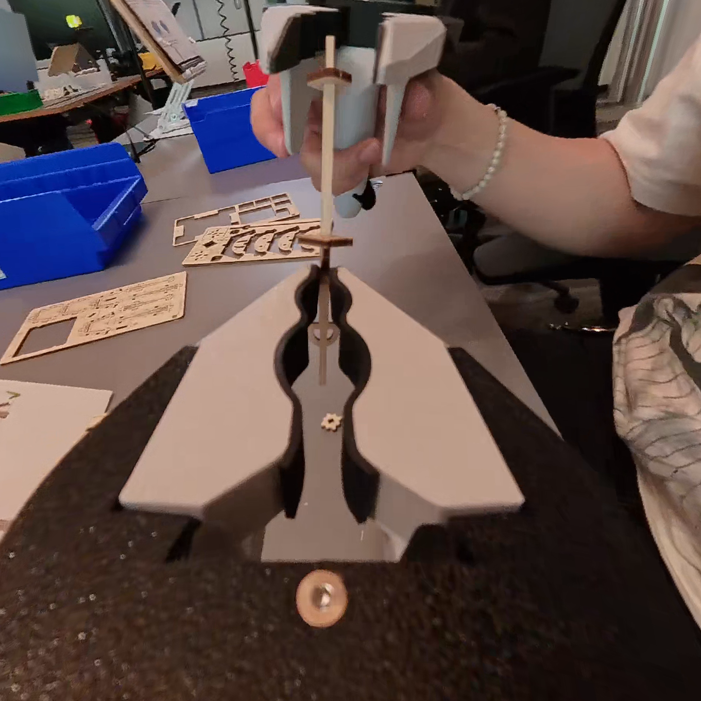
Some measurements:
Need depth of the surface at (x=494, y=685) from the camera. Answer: Depth: 4.8 cm.
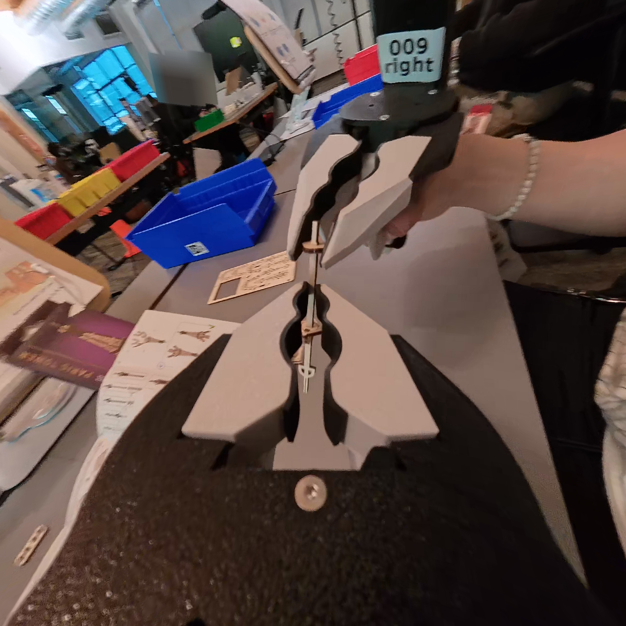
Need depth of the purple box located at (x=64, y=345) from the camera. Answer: Depth: 33.1 cm.
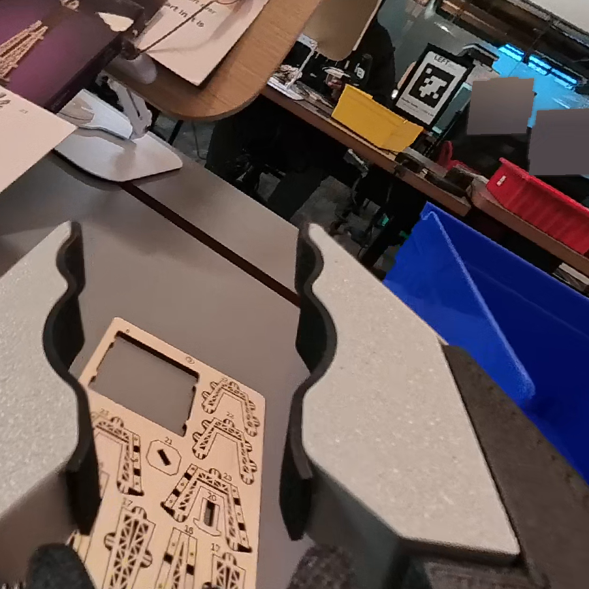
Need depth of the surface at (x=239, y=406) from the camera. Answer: Depth: 26.5 cm.
